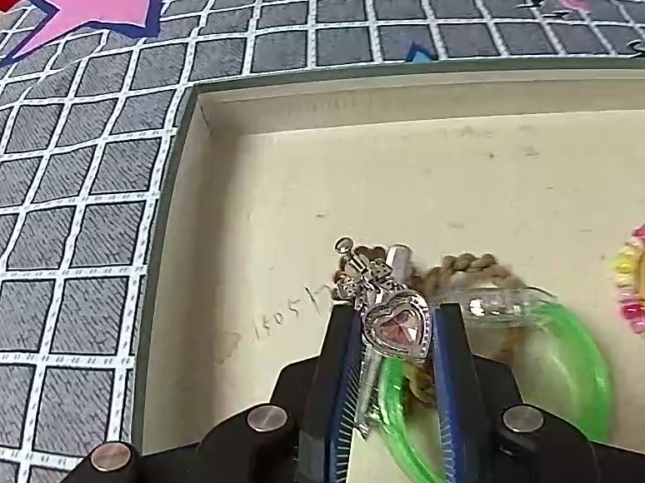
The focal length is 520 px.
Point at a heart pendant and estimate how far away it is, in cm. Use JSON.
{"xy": [394, 326], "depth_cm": 13.0}
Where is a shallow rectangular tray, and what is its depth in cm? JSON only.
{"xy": [538, 165], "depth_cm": 23.9}
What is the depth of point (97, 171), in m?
0.234
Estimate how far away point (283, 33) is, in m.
0.315
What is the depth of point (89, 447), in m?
0.146
